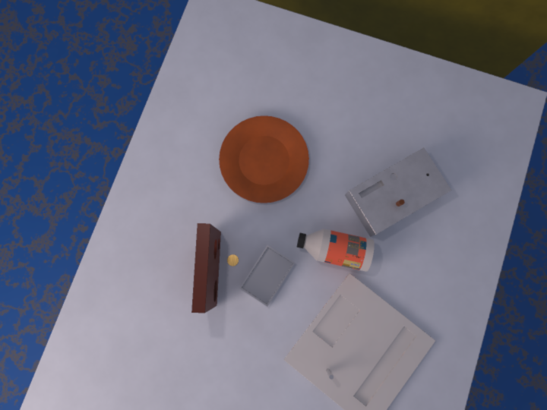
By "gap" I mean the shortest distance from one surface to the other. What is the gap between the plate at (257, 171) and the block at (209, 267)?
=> 8.2 cm
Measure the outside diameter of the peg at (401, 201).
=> 1.1 cm
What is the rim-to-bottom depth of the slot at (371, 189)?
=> 1.2 cm
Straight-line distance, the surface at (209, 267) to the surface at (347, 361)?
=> 33.8 cm
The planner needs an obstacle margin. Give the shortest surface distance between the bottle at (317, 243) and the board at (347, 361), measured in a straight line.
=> 1.6 cm
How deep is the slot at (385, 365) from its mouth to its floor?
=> 0.6 cm
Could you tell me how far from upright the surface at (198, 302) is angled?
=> 90°
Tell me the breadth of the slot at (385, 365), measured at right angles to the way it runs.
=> 3.1 cm
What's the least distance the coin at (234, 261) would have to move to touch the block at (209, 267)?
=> 1.6 cm
